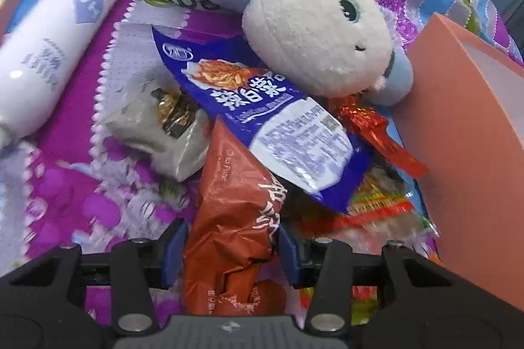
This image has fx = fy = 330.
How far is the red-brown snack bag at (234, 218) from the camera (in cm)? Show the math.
True span: about 3.8 cm
Endpoints: (195, 218), (279, 218)
Apparent span = 279 - 195 = 84 px
Depth = focal length * true span / apparent span = 330 * 3.8 / 84 = 14.9 cm
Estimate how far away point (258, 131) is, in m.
0.203
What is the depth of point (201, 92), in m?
0.213
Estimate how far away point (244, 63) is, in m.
0.271
